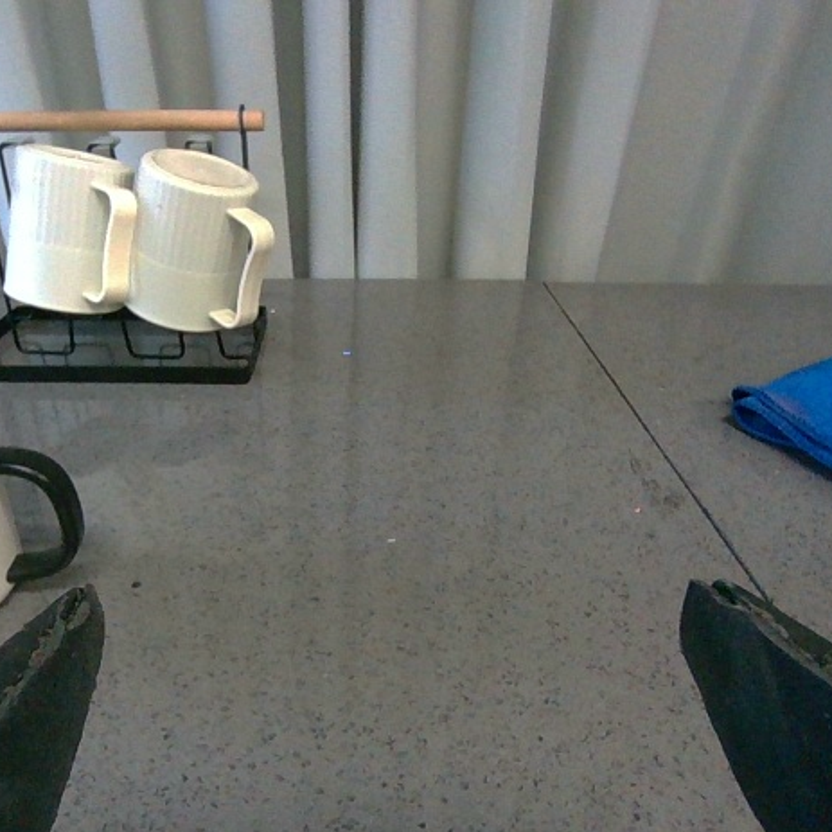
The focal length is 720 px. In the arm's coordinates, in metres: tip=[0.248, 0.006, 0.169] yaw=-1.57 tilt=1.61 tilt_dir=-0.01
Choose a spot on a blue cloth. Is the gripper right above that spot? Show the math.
Blue cloth: pixel (823, 412)
Going straight down, the gripper lands: below the image
Gap right in the image ≈ 0.285 m
Gap up in the image ≈ 0.291 m
Image right, in the arm's axes = (cos(yaw), sin(yaw)) = (cos(-1.57), sin(-1.57)) = (0.001, -1.000)
Image up, in the arm's axes = (-sin(yaw), cos(yaw)) = (1.000, 0.001)
Move = gap right × image right + gap up × image up = 0.285 × (0.001, -1.000) + 0.291 × (1.000, 0.001) = (0.291, -0.285) m
New position = tip + move = (0.248, 0.006) + (0.291, -0.285) = (0.539, -0.279) m
Distance to move = √(0.291² + (-0.285)²) = 0.407 m
Lined up (within 0.02 m)? 0.407 ≥ 0.02, so no
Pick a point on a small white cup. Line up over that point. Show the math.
Small white cup: pixel (72, 202)
Going straight down, the gripper lands: below the image
Gap right in the image ≈ -0.148 m
Gap up in the image ≈ 0.357 m
Image right, in the arm's axes = (cos(yaw), sin(yaw)) = (cos(-1.57), sin(-1.57)) = (0.001, -1.000)
Image up, in the arm's axes = (-sin(yaw), cos(yaw)) = (1.000, 0.001)
Move = gap right × image right + gap up × image up = -0.148 × (0.001, -1.000) + 0.357 × (1.000, 0.001) = (0.357, 0.148) m
New position = tip + move = (0.248, 0.006) + (0.357, 0.148) = (0.605, 0.154) m
Distance to move = √(0.357² + 0.148²) = 0.386 m
Lined up before the move (within 0.02 m)? 0.386 ≥ 0.02, so no
